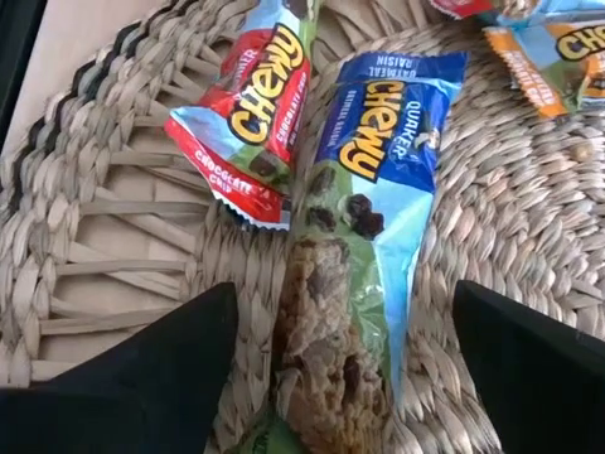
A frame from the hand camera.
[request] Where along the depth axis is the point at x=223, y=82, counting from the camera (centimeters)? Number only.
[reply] 11.1
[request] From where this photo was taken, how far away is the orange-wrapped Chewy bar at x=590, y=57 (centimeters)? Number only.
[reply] 12.9
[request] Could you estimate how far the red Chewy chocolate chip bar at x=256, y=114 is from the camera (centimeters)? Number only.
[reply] 10.8
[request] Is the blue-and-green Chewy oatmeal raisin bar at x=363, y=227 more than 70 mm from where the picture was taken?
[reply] yes
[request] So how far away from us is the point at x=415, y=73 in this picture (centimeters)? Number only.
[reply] 12.0
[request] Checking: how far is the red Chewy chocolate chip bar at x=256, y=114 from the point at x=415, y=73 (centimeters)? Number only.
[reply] 4.9
